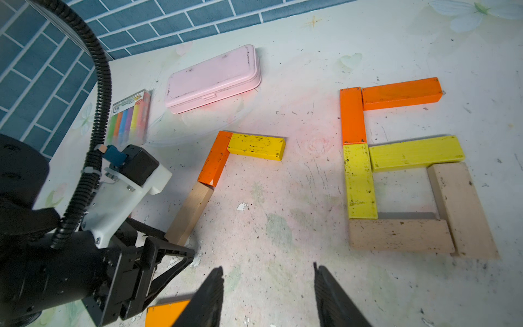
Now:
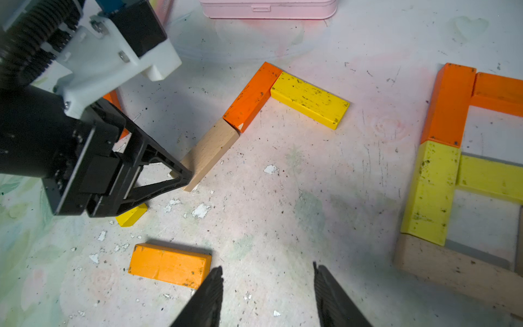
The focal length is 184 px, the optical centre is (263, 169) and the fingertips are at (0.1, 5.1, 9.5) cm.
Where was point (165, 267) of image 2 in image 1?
[174, 316]
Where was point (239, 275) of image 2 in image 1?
[235, 304]
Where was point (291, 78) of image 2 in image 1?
[240, 135]
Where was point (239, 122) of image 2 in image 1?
[210, 179]
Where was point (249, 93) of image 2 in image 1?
[212, 156]
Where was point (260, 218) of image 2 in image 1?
[242, 248]
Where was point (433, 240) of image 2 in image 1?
[369, 217]
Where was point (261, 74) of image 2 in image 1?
[218, 140]
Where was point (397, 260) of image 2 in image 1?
[350, 242]
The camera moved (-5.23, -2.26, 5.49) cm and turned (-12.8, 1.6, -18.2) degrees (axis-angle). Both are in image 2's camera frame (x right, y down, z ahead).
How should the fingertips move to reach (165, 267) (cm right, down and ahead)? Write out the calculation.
In image 1: (174, 316)
Lens distortion: small
With the camera's turn undone = (174, 316) rotated by (12.8, -1.6, 18.2) degrees = (147, 230)
Shift in y = 230 - 267 = -37 px
Pixels from centre = 230 - 169 = 61 px
Depth = (focal length * move down - pixels from centre * move ahead) / shift = (184 * (-2.26) - 61 * 5.49) / (-37) = (-415.84 - 334.89) / (-37) = -750.73 / (-37) = 20.3 cm
Right of the camera ~ -10.9 cm
Down from the camera ~ 10.0 cm
Offset = (right, down, depth) - fingertips = (-10.9, 10.0, 20.3) - (0.1, 5.1, 9.5) = (-11.0, 4.9, 10.8) cm
If I closed now, would that point be between the fingertips? no
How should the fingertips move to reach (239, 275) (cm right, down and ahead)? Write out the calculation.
In image 1: (235, 304)
Lens distortion: small
With the camera's turn undone = (235, 304) rotated by (12.8, -1.6, 18.2) degrees = (203, 236)
Shift in y = 236 - 275 = -39 px
Pixels from centre = 236 - 169 = 67 px
Depth = (focal length * move down - pixels from centre * move ahead) / shift = (184 * (-2.26) - 67 * 5.49) / (-39) = (-415.84 - 367.83) / (-39) = -783.67 / (-39) = 20.1 cm
Right of the camera ~ -2.7 cm
Down from the camera ~ 10.8 cm
Offset = (right, down, depth) - fingertips = (-2.7, 10.8, 20.1) - (0.1, 5.1, 9.5) = (-2.8, 5.7, 10.6) cm
If I closed now, would that point be between the fingertips? no
